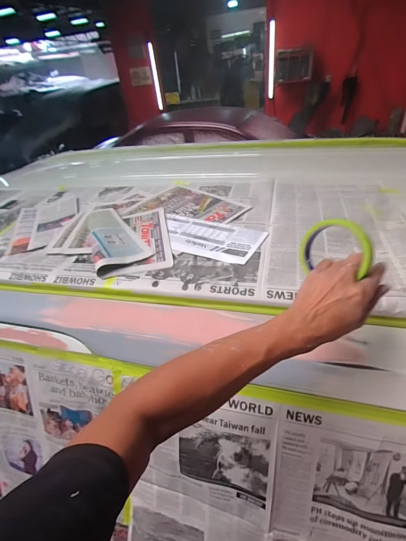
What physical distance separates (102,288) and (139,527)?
0.584 meters

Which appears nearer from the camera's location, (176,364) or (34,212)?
(176,364)

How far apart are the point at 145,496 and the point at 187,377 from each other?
55.6cm

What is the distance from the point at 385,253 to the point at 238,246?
0.303m

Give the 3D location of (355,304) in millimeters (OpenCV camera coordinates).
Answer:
(179, 40, 345)

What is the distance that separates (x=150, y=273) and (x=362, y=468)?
52.4 cm

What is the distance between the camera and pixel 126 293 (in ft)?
1.957

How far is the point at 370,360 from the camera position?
0.474m

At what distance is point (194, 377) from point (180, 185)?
2.677 ft

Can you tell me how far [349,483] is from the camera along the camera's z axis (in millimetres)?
507

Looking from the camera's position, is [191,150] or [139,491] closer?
[139,491]

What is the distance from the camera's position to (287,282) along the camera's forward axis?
0.574 meters

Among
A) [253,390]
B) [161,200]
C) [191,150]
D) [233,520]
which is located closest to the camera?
[253,390]

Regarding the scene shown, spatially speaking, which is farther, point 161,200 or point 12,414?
point 161,200

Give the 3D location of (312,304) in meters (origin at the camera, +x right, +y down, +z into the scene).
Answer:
(0.138, 0.043, 0.369)

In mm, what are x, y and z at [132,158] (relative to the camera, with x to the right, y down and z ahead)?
(-337, -532, 1394)

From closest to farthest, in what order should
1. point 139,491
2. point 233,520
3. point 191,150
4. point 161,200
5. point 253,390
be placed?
1. point 253,390
2. point 233,520
3. point 139,491
4. point 161,200
5. point 191,150

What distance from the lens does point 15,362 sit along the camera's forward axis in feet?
2.226

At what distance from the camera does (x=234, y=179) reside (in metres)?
1.028

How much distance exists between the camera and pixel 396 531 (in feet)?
1.652

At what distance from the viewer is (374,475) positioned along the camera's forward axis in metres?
0.491

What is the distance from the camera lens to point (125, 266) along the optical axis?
655mm

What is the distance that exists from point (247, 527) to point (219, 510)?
0.201 ft
